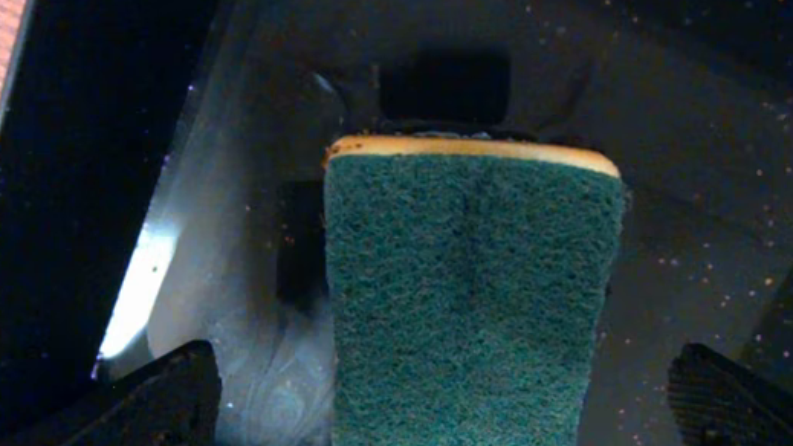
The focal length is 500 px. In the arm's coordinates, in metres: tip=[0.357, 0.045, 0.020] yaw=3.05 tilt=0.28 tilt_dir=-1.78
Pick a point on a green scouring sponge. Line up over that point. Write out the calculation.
Green scouring sponge: pixel (472, 318)
Where the gripper would land: (438, 355)
Error right in the picture: about 0.007 m
Error up in the picture: about 0.008 m
Picture right, in the arm's axes = (cos(yaw), sin(yaw)) = (cos(3.05), sin(3.05)) = (-0.996, 0.091)
Picture up, in the arm's axes = (-sin(yaw), cos(yaw)) = (-0.091, -0.996)
Move = error right * picture right + error up * picture up = 0.007 * (-0.996, 0.091) + 0.008 * (-0.091, -0.996) = (-0.008, -0.007) m
Target = tip + move = (0.357, 0.045) + (-0.008, -0.007) = (0.349, 0.038) m
Distance to move = sqrt((-0.008)^2 + (-0.007)^2) = 0.011 m
Lined up before moving (within 0.02 m)? 0.011 < 0.02, so yes
